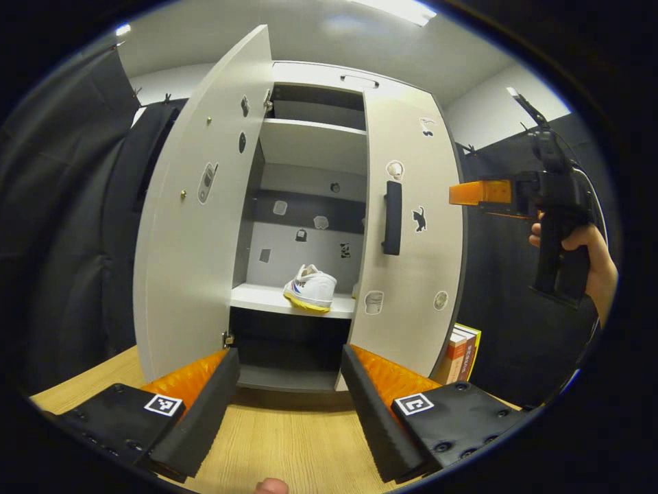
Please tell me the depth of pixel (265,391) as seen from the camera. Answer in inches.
20.0
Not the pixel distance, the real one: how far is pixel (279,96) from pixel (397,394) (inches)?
29.1
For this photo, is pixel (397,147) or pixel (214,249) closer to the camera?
pixel (214,249)
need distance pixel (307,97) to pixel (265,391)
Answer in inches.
39.6
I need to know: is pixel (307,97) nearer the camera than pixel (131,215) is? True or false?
True
